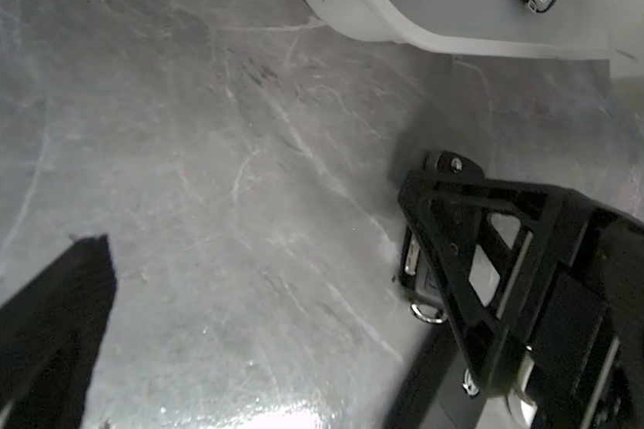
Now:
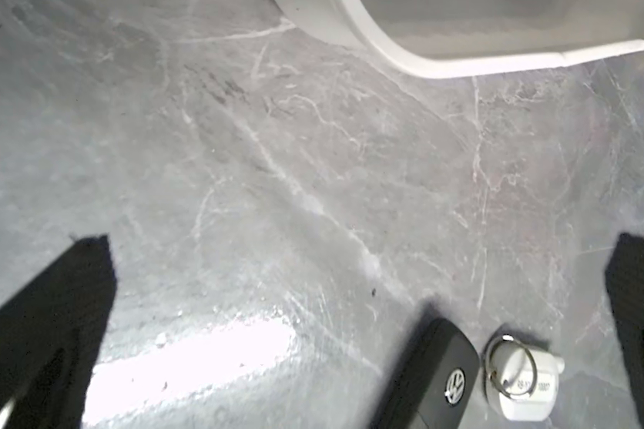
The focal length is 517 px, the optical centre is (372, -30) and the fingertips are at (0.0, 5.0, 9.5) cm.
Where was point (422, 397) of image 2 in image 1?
[440, 383]
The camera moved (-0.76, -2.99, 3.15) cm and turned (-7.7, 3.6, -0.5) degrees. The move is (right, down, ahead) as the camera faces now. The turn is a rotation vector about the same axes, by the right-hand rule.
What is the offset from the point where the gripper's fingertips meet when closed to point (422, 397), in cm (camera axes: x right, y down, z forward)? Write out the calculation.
In image 1: (440, 383)
Lens distortion: small
Without the rotation = (440, 383) rotated by (7.7, -3.6, 0.5) degrees = (400, 278)
Disparity in y = 278 − 397 = -119 px
Pixels from centre = 278 − (-30) = 308 px
Depth = (focal length × move down − pixels from centre × move ahead) ÷ disparity = (517 × (-2.99) − 308 × 3.15) ÷ (-119) = (-1545.83 − 970.2) ÷ (-119) = -2516.03 ÷ (-119) = 21.1 cm
Right of the camera ≈ 2.1 cm
Down from the camera ≈ 16.4 cm
From the fingertips = (right, down, depth) − fingertips = (2.1, 16.4, 21.1) − (0.0, 5.0, 9.5) = (2.1, 11.4, 11.6) cm
Is that point where the fingertips would close? no
